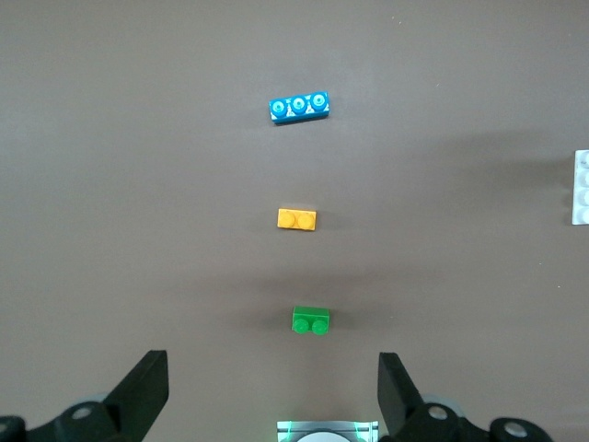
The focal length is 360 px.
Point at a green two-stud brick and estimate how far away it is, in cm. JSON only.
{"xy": [311, 321], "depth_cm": 61.8}
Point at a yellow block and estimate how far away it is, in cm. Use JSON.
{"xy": [296, 219], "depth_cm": 59.4}
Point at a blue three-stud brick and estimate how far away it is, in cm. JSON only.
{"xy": [298, 107], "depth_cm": 56.6}
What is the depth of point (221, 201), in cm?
63.1
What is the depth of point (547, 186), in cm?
60.7
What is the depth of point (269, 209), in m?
0.630
